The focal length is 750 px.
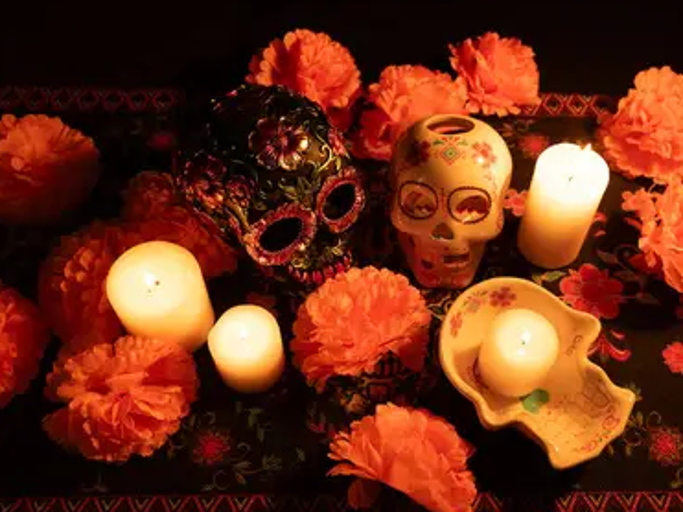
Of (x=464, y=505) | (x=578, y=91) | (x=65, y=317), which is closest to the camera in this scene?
(x=464, y=505)

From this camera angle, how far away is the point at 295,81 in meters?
0.97

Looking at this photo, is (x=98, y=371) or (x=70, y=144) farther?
(x=70, y=144)

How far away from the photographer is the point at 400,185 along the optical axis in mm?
783

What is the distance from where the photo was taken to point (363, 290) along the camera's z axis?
793 mm

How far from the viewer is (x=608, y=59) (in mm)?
1133

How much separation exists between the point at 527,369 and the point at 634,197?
1.10 feet

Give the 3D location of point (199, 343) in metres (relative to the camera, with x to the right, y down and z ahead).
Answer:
(-0.16, 0.10, 0.87)

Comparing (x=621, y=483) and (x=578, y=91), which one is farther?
(x=578, y=91)

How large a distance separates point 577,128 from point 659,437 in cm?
45

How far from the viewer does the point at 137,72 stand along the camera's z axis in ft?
3.73

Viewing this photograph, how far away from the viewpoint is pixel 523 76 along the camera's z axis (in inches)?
40.6

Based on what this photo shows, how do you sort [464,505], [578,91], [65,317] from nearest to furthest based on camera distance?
1. [464,505]
2. [65,317]
3. [578,91]

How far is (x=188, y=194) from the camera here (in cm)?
78

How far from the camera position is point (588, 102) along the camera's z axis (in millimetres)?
1064

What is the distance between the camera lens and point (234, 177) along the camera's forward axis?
0.74 metres

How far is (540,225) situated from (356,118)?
31cm

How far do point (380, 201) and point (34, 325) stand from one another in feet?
1.43

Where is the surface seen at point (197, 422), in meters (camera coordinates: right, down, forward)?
(-0.16, 0.18, 0.83)

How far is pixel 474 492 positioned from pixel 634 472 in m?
0.20

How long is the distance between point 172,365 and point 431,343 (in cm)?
29

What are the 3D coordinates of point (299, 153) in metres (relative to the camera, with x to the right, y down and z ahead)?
(-0.04, -0.10, 0.75)

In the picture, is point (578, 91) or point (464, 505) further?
point (578, 91)
